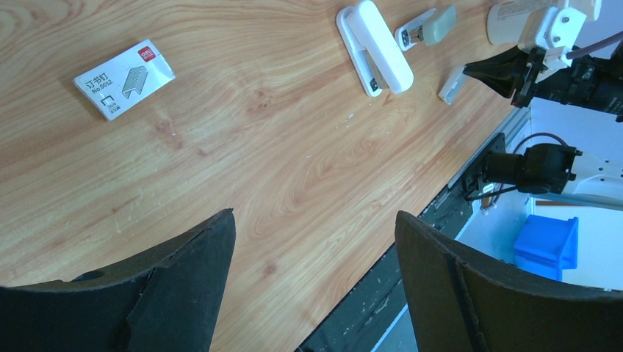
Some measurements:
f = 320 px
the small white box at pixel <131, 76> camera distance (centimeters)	20.8
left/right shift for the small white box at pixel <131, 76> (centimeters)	left 12.2
